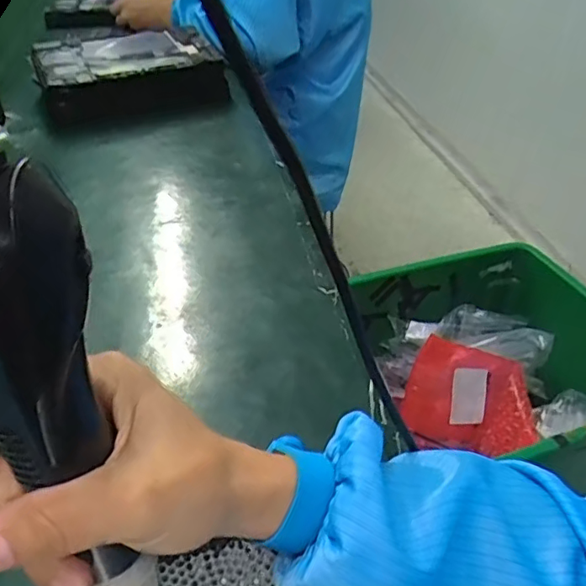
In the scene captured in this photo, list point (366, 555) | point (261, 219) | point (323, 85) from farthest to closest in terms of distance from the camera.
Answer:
point (323, 85)
point (261, 219)
point (366, 555)

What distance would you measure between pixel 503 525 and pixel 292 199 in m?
0.416

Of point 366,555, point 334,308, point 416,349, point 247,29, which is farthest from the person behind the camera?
point 247,29

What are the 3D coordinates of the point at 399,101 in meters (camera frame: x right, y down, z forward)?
(0.347, -0.622, 1.857)

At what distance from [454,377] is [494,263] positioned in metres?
0.172

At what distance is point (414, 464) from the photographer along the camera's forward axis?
0.305m

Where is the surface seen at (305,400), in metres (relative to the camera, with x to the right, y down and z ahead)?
(0.009, 0.078, 0.412)

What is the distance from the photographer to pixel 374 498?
0.755ft

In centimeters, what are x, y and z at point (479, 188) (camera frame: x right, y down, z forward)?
(50.9, -28.4, 155.4)

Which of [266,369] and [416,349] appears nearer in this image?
[266,369]

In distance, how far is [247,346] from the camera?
0.447 metres

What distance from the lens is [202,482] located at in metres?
0.215

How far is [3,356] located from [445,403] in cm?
59.1

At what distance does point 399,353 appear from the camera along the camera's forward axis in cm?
75.1

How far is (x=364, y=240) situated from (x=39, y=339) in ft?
4.766

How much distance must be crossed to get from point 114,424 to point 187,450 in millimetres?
29

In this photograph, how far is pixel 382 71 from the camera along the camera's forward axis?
1929 mm

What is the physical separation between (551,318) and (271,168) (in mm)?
413

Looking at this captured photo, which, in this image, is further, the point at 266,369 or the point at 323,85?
the point at 323,85

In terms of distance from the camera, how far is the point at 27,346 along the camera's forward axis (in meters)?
0.169

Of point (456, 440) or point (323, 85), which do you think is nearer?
point (456, 440)

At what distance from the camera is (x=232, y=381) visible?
0.426 meters

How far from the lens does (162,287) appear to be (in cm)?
49.5
